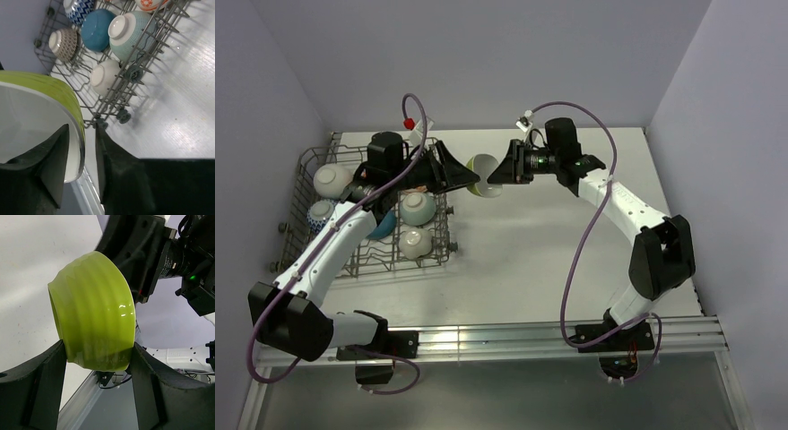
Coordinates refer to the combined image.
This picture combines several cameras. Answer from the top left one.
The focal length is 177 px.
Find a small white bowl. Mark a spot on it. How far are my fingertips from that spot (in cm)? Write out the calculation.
Where the fingertips would meet: pixel (82, 128), depth ≈ 14.9 cm
Small white bowl: pixel (104, 77), depth ≈ 41.0 cm
Forward = object depth - fingertip depth = 41.0 - 14.9 = 26.1 cm
Right of the fingertips ≈ 4.4 cm
Down from the fingertips ≈ -8.7 cm
Straight-line distance = sqrt(forward^2 + right^2 + down^2) = sqrt(26.1^2 + 4.4^2 + (-8.7)^2) = 27.9 cm
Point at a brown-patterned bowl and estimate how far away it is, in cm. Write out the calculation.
Location: (64, 44)
Opposite edges: (63, 29), (63, 61)
Size in the image = 61 - 29 = 32 px
Real size ≈ 10.6 cm
Depth = focal length * real size / size in the image = 177 * 10.6 / 32 = 58.6 cm
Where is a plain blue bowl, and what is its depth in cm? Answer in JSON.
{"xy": [98, 29], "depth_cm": 44.5}
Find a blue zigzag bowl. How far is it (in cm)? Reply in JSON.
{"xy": [77, 10], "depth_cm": 53.4}
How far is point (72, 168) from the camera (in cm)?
14.8
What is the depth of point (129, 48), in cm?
36.3
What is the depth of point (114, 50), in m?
0.393
